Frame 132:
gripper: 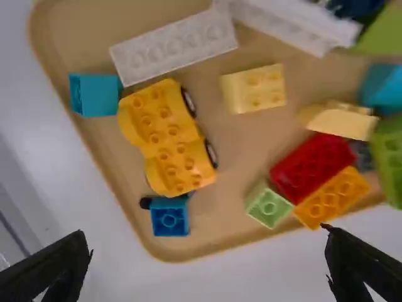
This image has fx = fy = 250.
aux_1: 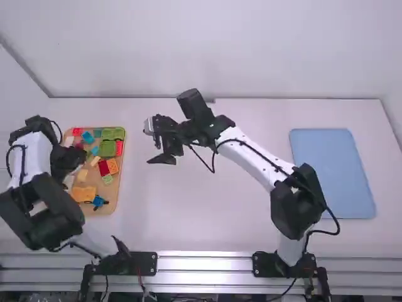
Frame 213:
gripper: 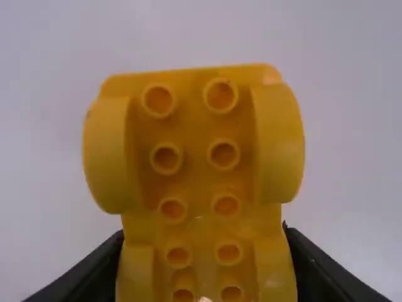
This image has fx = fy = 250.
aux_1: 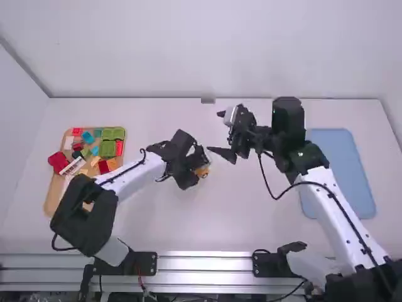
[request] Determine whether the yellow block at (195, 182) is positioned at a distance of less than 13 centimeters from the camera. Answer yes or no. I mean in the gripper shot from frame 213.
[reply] yes
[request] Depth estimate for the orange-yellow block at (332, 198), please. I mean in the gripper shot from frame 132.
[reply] 21.3 centimeters
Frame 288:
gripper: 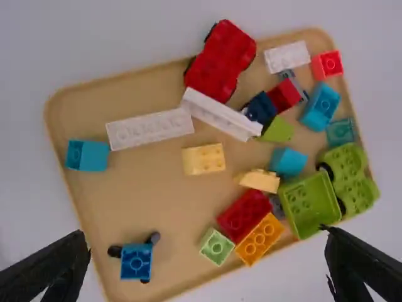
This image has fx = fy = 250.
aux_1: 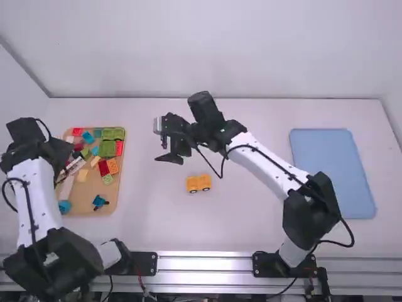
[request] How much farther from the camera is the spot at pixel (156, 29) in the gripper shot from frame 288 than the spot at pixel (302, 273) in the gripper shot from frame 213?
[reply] 22.7 centimeters
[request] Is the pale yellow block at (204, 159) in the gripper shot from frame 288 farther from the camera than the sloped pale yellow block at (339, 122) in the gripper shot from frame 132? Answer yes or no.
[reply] yes
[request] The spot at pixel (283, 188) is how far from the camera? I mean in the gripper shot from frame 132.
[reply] 21.1 centimeters
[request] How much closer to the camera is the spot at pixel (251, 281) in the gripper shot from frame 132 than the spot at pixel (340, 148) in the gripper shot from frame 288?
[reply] 4.8 centimeters
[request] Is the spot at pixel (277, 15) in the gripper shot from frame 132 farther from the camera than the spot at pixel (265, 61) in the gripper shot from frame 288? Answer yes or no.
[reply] no
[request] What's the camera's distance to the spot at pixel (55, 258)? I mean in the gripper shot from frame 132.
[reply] 7.5 centimeters
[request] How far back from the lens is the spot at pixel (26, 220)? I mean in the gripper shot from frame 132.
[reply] 26.4 centimeters
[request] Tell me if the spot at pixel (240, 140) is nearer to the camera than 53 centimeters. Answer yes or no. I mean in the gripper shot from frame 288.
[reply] yes
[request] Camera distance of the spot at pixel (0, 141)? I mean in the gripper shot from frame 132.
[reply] 23.6 centimeters
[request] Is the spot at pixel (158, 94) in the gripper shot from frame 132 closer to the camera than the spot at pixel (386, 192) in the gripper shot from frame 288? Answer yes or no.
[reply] yes
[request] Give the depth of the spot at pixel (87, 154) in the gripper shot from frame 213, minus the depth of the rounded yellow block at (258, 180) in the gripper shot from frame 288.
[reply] -22.5 centimeters
